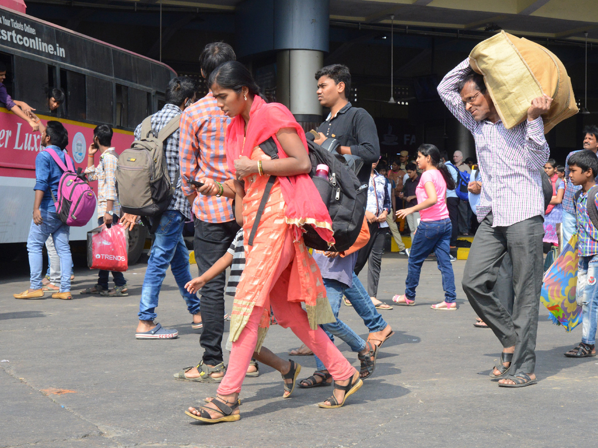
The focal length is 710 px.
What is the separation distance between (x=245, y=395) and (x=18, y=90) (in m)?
7.26

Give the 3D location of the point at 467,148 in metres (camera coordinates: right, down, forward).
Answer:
(5.47, -2.45, 23.17)

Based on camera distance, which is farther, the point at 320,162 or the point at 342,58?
the point at 342,58

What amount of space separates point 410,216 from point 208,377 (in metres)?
9.68

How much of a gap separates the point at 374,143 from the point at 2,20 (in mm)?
6891

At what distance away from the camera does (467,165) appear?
17.3m

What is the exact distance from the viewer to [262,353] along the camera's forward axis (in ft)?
12.7

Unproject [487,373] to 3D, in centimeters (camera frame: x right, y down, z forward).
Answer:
(120, 95, 455)

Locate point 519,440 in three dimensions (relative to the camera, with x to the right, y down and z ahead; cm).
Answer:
(98, 97, 319)

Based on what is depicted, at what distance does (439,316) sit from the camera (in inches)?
277

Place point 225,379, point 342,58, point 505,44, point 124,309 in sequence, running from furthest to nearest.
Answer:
1. point 342,58
2. point 124,309
3. point 505,44
4. point 225,379

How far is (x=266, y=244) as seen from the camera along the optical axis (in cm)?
351

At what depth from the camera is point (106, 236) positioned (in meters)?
7.66

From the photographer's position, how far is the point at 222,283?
4434 millimetres

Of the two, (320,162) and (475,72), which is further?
(475,72)

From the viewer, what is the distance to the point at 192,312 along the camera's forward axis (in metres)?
6.10

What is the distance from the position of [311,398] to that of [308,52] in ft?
40.5

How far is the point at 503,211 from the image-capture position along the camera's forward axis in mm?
4309

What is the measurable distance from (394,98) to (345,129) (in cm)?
2312

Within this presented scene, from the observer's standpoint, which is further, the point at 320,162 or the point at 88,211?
the point at 88,211

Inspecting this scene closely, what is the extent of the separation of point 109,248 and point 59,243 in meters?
0.82

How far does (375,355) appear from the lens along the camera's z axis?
14.7ft

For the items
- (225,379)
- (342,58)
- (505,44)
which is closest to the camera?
(225,379)
